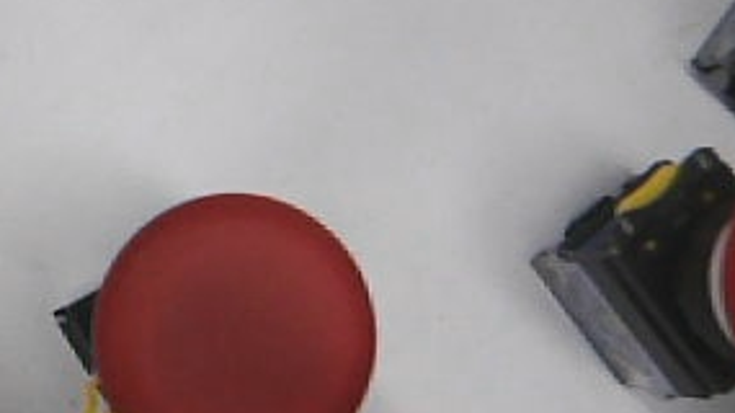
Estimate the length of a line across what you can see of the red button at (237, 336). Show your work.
Actual size ≈ 3.7 cm
Endpoints: (96, 336), (375, 336)
Size in pixels = 375 - 96 = 279 px
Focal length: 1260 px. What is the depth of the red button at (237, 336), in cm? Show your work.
Distance from the camera = focal length × actual size / size in pixels = 1260 × 3.7 / 279 = 16.7 cm
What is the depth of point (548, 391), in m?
0.255
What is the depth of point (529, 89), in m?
0.254
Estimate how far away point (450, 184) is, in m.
0.251
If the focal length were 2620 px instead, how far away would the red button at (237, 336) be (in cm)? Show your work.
Distance from the camera = focal length × actual size / size in pixels = 2620 × 3.7 / 279 = 34.7 cm
